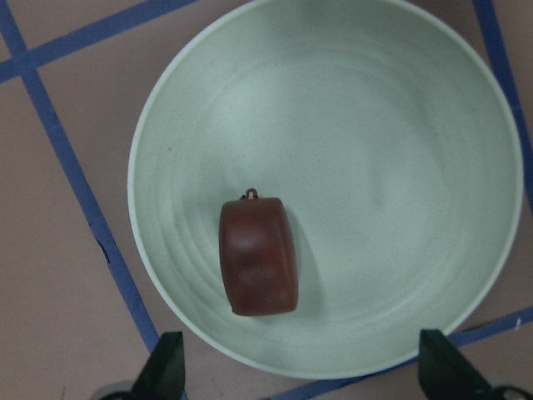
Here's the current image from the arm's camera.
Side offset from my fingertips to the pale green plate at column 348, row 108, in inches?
Right by 1.2 in.
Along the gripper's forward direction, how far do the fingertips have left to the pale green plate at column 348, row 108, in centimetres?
5.9 cm.
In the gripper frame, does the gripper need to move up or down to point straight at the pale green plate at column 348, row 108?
Up.
